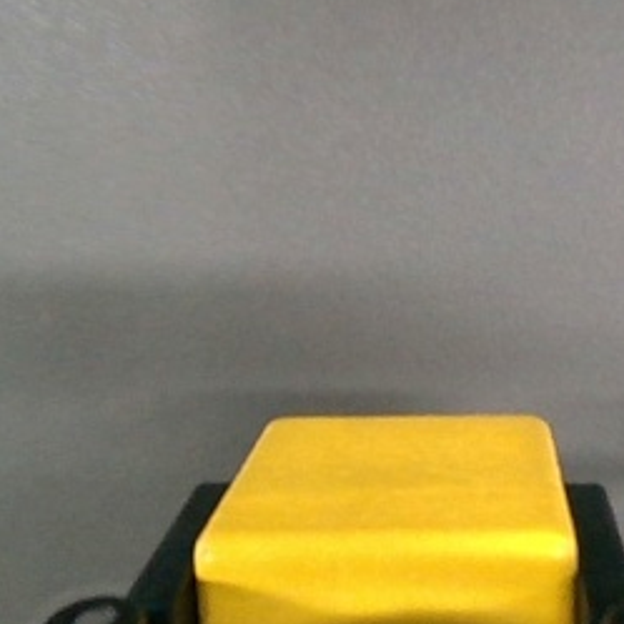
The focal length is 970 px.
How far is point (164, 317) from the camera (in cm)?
25.2
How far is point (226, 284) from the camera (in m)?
0.251
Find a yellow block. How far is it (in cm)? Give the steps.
Pixel: (382, 557)
Opposite edges: (201, 608), (572, 608)
Span in pixels = 572 - 201 = 371 px
Real span ≈ 4.7 cm
Distance = focal length · real span / span in pixels = 970 · 4.7 / 371 = 12.3 cm
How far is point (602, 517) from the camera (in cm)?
14.5
